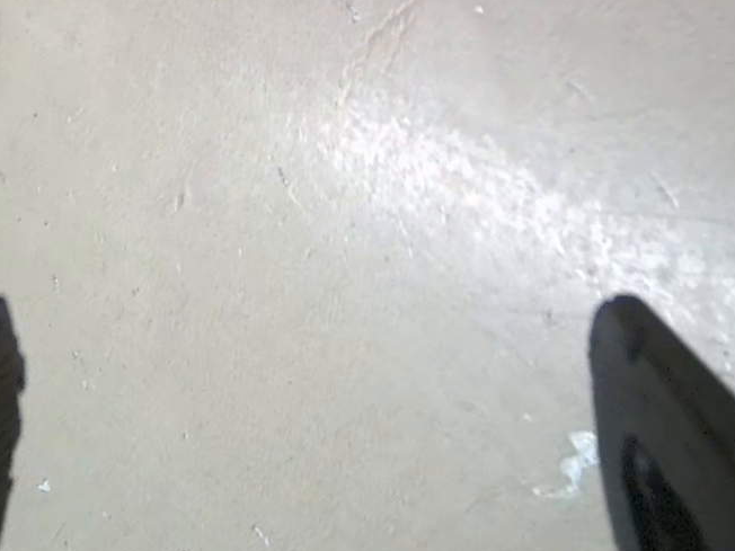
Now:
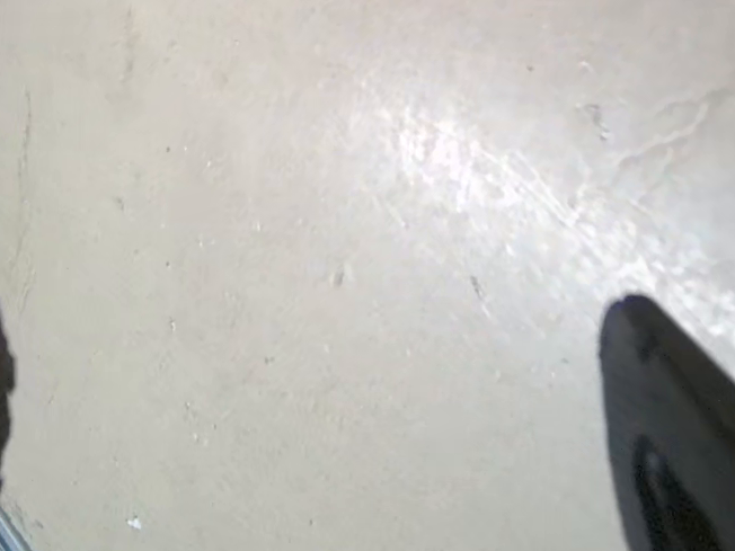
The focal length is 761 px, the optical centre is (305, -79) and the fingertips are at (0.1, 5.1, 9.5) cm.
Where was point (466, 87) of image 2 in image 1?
[254, 0]
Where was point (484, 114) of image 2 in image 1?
[269, 21]
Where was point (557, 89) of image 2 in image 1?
out of view
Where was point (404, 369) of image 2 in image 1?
[238, 267]
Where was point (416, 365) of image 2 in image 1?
[247, 261]
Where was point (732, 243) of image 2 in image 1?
[452, 88]
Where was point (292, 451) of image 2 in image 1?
[162, 372]
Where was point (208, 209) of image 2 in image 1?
[72, 162]
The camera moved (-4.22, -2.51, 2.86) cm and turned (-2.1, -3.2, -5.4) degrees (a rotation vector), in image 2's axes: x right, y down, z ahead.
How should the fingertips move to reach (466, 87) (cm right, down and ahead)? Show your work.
Match in image 1: (254, 0)
Lens distortion: small
With the camera's turn undone = (254, 0) rotated by (2.1, 3.2, 5.4) degrees = (291, -31)
Parallax in x = 291 − 466 = -175 px
Pixels from centre = 291 − 305 = -14 px
Depth = (focal length × move right − pixels from centre × move ahead) / parallax = (761 × (-4.22) − (-14) × 2.86) / (-175) = (-3211.42 − (-40.04)) / (-175) = -3171.38 / (-175) = 18.1 cm
Right of the camera ≈ 3.8 cm
Down from the camera ≈ 3.7 cm
Offset = (right, down, depth) − fingertips = (3.8, 3.7, 18.1) − (0.1, 5.1, 9.5) = (3.7, -1.4, 8.6) cm
Between the fingers? no
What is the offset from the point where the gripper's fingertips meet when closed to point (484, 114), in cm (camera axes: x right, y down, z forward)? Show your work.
Match in image 1: (269, 21)
Lens distortion: small
With the camera's turn undone = (269, 21) rotated by (2.1, 3.2, 5.4) degrees = (304, -9)
Parallax in x = 304 − 484 = -180 px
Pixels from centre = 304 − 305 = -1 px
Depth = (focal length × move right − pixels from centre × move ahead) / parallax = (761 × (-4.22) − (-1) × 2.86) / (-180) = (-3211.42 − (-2.86)) / (-180) = -3208.56 / (-180) = 17.8 cm
Right of the camera ≈ 4.2 cm
Down from the camera ≈ 4.2 cm
Offset = (right, down, depth) − fingertips = (4.2, 4.2, 17.8) − (0.1, 5.1, 9.5) = (4.1, -0.9, 8.3) cm
Between the fingers? no
